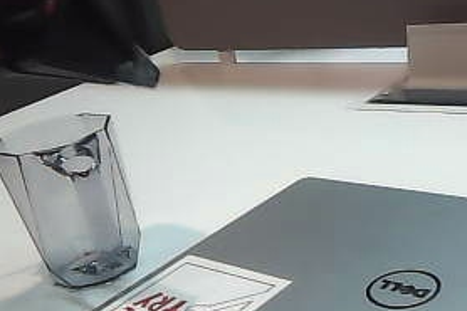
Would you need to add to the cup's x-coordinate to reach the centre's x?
yes
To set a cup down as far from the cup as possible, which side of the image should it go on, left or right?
right
